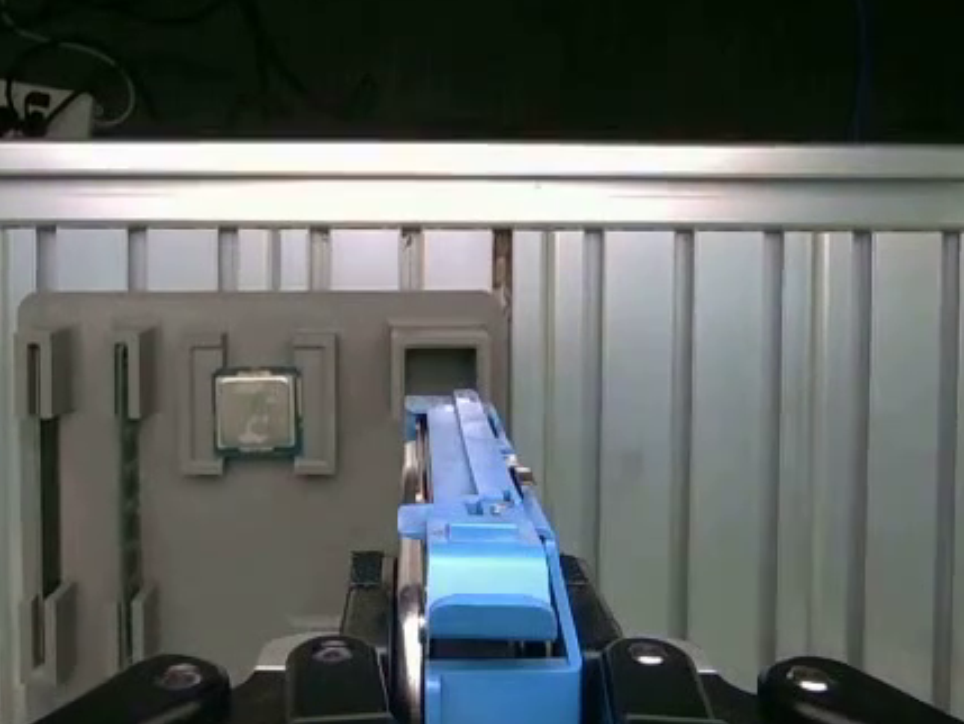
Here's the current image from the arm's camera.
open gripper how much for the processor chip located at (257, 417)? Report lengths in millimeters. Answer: 34
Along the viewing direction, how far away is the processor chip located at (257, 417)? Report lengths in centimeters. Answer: 36.7
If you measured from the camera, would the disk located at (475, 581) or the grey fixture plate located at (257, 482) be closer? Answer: disk
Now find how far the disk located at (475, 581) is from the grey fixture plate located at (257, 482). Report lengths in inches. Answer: 10.8
